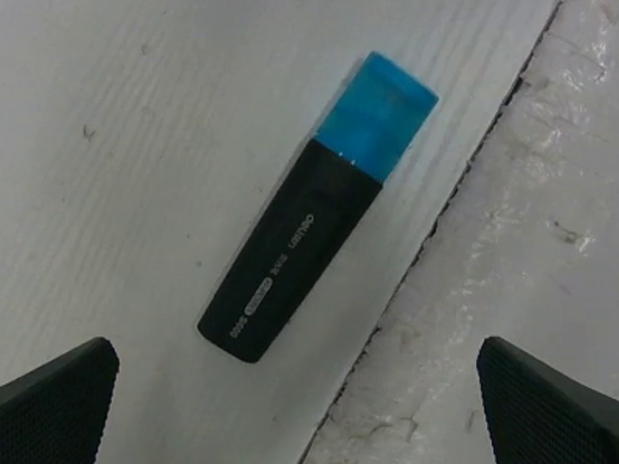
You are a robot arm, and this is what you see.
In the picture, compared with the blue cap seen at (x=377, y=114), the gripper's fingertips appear lower.
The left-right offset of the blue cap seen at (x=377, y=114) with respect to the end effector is 2.5 cm right.
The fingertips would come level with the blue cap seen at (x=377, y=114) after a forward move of 7.7 cm.
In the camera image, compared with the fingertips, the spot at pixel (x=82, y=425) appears lower.
